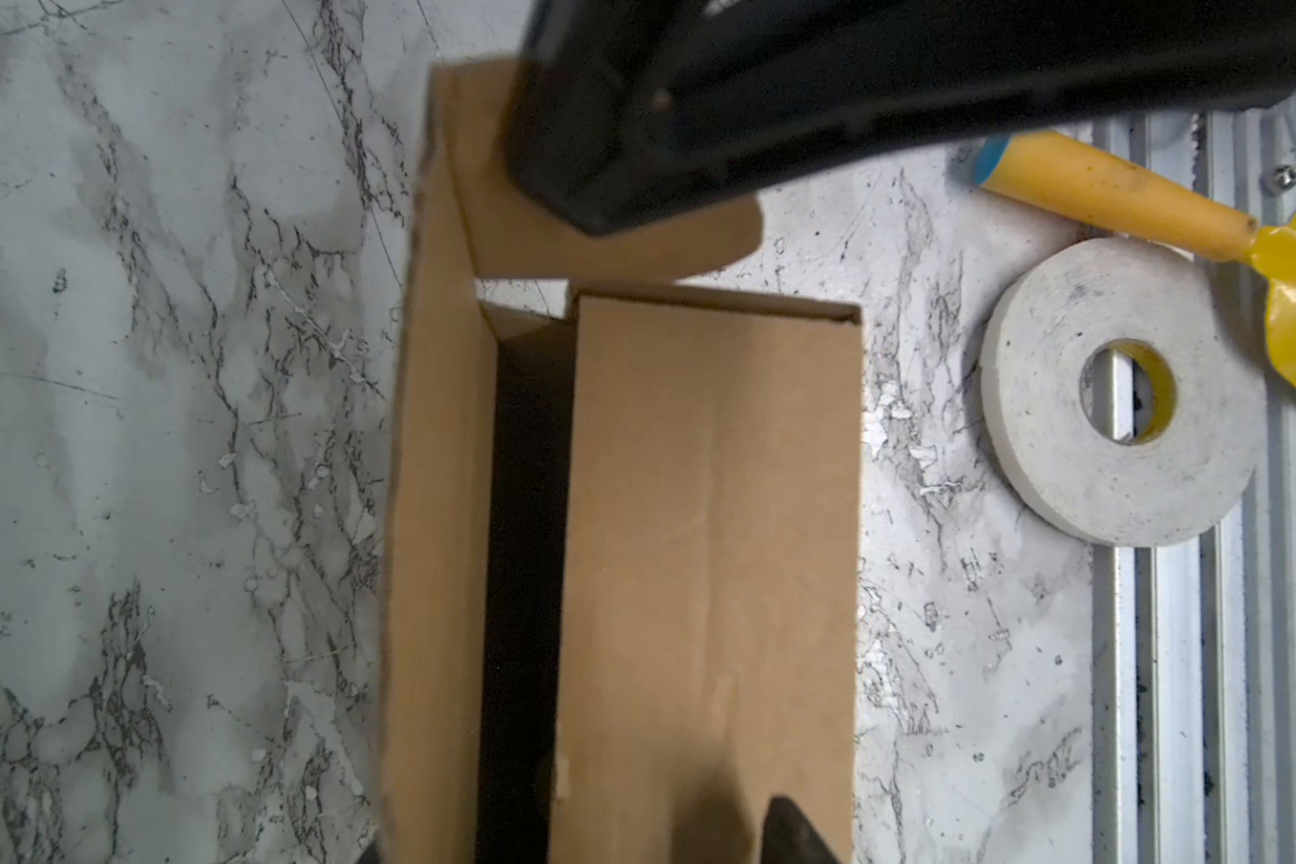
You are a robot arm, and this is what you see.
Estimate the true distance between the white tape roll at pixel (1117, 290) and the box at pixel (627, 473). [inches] That's roughly 11.0 in.
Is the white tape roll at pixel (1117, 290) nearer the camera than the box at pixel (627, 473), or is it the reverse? The box sits closer.
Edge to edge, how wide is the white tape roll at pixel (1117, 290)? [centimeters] It's about 11.3 cm across.
